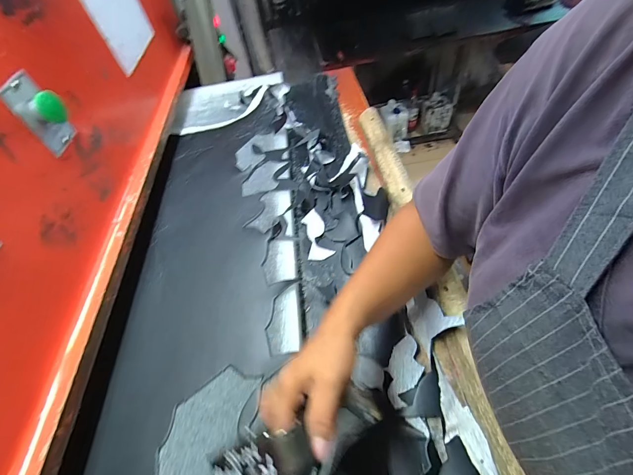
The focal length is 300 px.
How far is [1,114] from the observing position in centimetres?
34.1

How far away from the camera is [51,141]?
0.403m

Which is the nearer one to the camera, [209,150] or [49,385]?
[49,385]

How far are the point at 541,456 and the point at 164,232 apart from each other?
591 mm

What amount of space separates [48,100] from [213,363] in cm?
39.3

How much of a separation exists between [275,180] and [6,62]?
396 millimetres

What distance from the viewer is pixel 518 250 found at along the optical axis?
0.223 m

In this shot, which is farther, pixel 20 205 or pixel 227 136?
pixel 227 136

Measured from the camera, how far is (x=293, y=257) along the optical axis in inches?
19.74

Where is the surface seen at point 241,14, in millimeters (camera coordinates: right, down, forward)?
(-411, -1214, 1654)

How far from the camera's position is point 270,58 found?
203.7 centimetres

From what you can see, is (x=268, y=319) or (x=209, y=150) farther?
(x=209, y=150)

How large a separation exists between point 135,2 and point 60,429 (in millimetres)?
807

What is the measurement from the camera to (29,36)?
0.392m

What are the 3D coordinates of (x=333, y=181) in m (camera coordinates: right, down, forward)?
(0.036, -0.117, 0.636)

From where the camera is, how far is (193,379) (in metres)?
0.403

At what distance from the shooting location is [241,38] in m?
1.764

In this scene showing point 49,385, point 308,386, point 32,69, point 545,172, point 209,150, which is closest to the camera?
point 545,172

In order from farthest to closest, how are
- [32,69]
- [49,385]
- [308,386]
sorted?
[32,69]
[49,385]
[308,386]

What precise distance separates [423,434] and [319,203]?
412 millimetres

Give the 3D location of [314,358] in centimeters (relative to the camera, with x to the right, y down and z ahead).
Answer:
(-0.2, 11.4, 28.5)

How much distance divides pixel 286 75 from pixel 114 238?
203.8cm

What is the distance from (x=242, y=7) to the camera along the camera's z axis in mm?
1604
